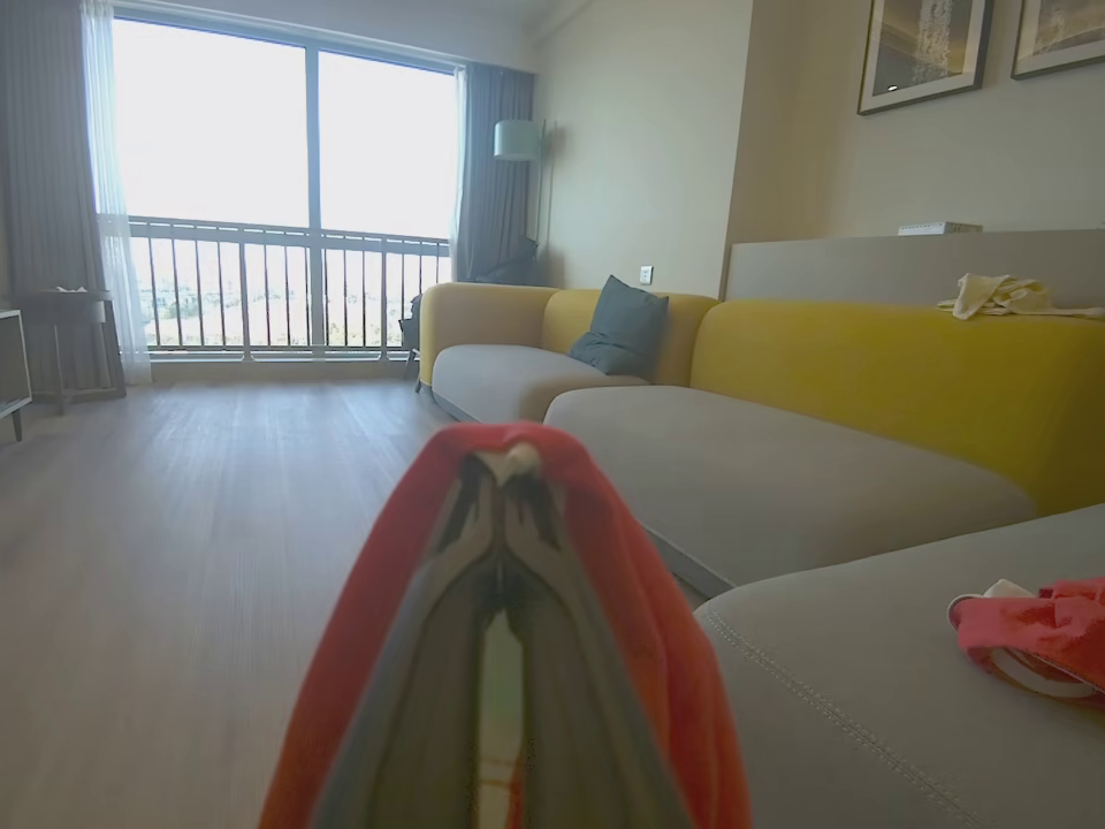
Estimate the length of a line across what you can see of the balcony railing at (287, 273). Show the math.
Actual size ≈ 73.3 cm
Edges: (282, 353), (290, 227)
Apparent size = √((290 − 282)² + (353 − 227)²) = 126 px
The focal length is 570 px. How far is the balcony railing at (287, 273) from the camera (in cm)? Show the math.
Depth = focal length × actual size / apparent size = 570 × 73.3 / 126 = 331.6 cm
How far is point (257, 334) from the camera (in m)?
3.312
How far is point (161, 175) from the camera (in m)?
2.940
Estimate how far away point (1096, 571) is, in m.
0.648
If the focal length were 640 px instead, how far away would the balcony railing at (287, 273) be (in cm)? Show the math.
Depth = focal length × actual size / apparent size = 640 × 73.3 / 126 = 372.3 cm
